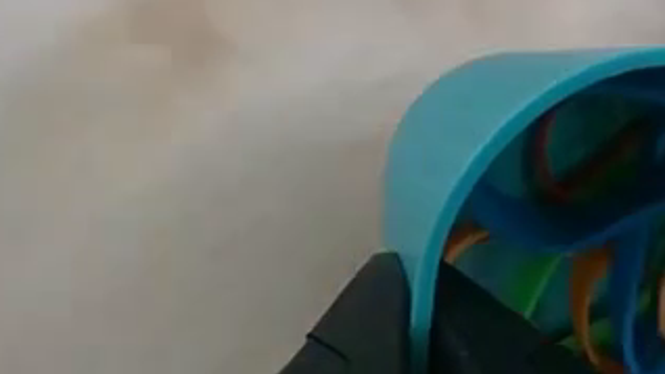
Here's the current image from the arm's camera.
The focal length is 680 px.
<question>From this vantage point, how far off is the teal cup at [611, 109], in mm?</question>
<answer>134 mm</answer>
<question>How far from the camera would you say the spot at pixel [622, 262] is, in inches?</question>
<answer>5.4 in</answer>
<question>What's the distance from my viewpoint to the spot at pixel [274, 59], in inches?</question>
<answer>6.8 in</answer>
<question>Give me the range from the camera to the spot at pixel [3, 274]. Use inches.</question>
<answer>6.1 in</answer>
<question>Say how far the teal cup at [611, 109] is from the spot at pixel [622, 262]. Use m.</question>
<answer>0.031 m</answer>
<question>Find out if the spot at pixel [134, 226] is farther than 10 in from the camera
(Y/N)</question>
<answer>N</answer>
